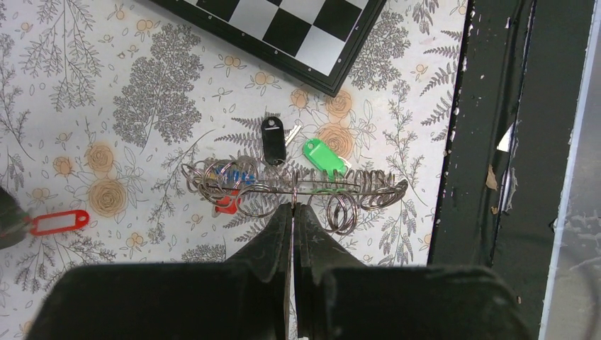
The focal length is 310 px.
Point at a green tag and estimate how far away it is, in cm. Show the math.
Location: (318, 152)
Edges: (306, 141), (339, 173)
Size in the image = √((339 - 306)² + (173 - 141)²) = 46 px
True size ≈ 4.6 cm
Distance from the camera = focal length × true size / size in the image = 310 × 4.6 / 46 = 31.0 cm
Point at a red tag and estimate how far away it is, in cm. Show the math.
Location: (71, 219)
Edges: (33, 227), (89, 217)
Size in the image = √((89 - 33)² + (227 - 217)²) = 57 px
True size ≈ 5.8 cm
Distance from the camera = focal length × true size / size in the image = 310 × 5.8 / 57 = 31.5 cm
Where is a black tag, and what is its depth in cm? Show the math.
Location: (272, 127)
Edges: (271, 116), (276, 165)
Size in the image = √((276 - 271)² + (165 - 116)²) = 49 px
True size ≈ 4.9 cm
Distance from the camera = focal length × true size / size in the image = 310 × 4.9 / 49 = 31.0 cm
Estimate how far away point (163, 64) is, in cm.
30.7
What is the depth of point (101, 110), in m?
0.31
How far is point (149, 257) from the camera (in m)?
0.31
